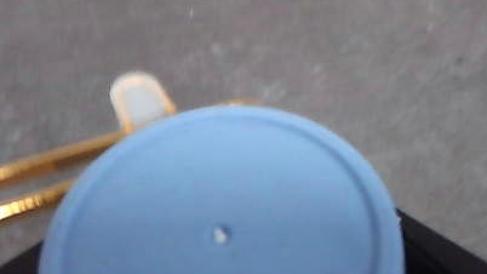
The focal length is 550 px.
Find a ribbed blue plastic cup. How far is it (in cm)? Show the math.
Position in the image: (223, 263)
Opposite edges: (41, 254), (402, 254)
Size in pixels = 402 − 41 = 361 px
True size ≈ 5.6 cm
Depth = focal length × true size / size in pixels = 550 × 5.6 / 361 = 8.5 cm
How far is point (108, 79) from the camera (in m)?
0.433
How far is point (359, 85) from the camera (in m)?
0.427
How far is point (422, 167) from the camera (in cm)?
37.0
